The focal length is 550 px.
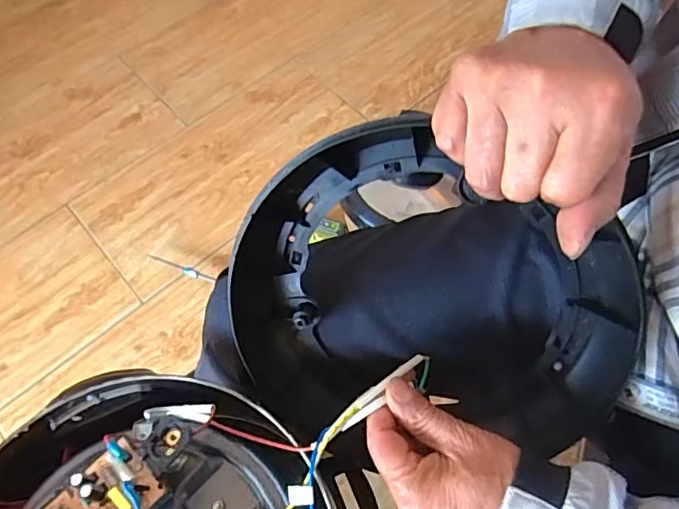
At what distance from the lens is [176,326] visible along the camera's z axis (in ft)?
3.310

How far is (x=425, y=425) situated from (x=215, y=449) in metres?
0.156

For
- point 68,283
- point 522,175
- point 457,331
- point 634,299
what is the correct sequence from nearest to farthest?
point 522,175 → point 634,299 → point 457,331 → point 68,283

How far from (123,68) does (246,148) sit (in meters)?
0.402

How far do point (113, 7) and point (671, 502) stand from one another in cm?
159.8

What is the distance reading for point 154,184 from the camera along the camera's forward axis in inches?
45.96

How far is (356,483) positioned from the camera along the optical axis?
1.627ft

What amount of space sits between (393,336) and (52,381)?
78.3 centimetres

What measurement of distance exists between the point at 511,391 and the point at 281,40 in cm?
116.0

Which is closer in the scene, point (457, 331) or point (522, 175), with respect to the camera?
point (522, 175)

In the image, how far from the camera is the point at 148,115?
125.2 centimetres

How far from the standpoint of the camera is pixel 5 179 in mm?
1192

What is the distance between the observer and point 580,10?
11.67 inches

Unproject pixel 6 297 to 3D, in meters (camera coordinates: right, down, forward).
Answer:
(-0.629, 0.081, 1.059)

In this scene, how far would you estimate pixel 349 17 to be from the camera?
1366mm

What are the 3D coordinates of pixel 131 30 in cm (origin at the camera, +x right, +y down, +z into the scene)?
(-51.9, -56.0, 138.7)

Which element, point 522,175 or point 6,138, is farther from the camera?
point 6,138

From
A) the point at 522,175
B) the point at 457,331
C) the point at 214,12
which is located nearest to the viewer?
the point at 522,175

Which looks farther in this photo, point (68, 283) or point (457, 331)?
point (68, 283)

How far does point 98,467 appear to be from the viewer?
0.367m

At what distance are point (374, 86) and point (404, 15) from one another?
0.824ft

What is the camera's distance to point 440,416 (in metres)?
0.360

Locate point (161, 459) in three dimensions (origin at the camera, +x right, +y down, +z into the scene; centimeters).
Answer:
(-11.5, 13.2, 35.7)
